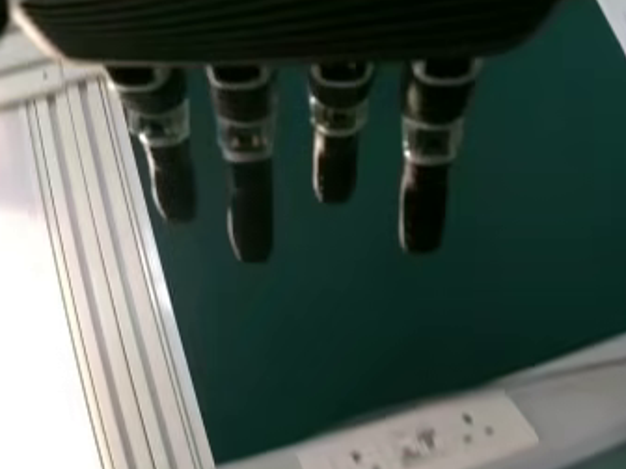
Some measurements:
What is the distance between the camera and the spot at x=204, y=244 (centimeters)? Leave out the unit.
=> 74.2
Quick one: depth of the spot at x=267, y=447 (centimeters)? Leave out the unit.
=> 68.9
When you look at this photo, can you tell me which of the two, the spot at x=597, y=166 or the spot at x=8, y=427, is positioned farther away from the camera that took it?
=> spot at x=597, y=166
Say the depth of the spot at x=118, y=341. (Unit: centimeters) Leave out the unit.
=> 71.0
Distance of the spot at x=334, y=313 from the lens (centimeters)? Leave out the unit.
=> 73.1
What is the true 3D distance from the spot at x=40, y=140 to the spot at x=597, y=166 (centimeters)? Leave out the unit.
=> 65.5
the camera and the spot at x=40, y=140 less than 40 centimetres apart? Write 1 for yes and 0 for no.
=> 0
